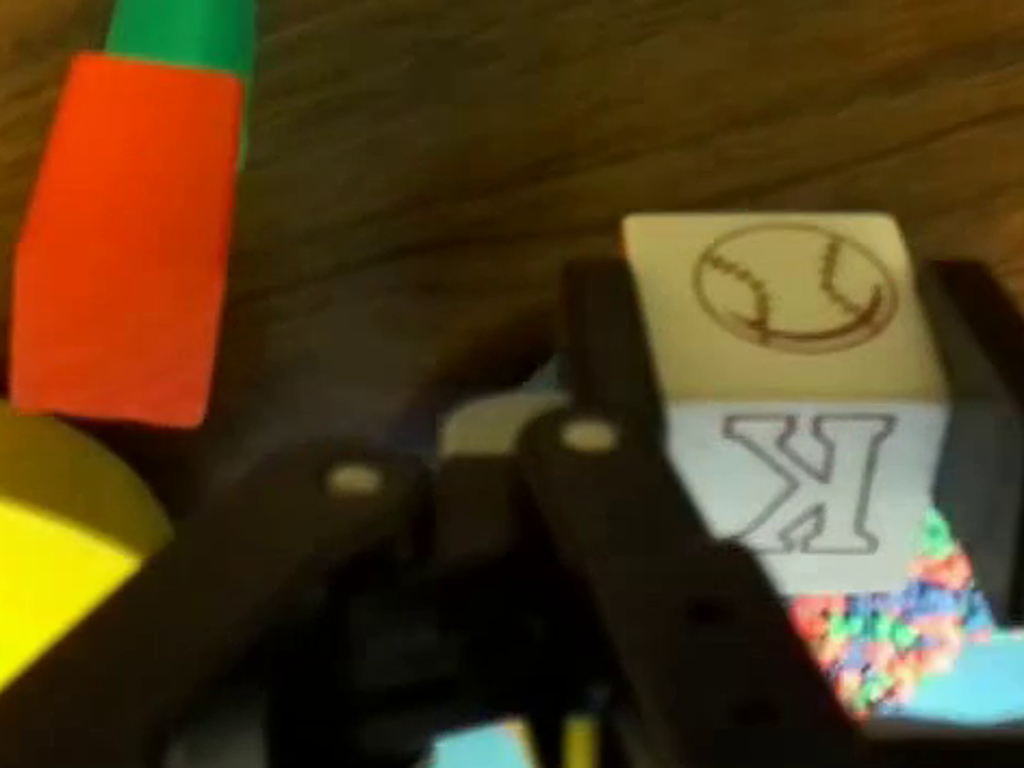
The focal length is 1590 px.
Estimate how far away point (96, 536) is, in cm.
32.9
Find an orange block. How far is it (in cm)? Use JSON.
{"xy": [133, 244], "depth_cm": 23.0}
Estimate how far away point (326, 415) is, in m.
0.40
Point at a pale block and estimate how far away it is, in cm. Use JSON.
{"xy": [795, 389], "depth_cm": 15.2}
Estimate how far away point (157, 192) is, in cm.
24.1
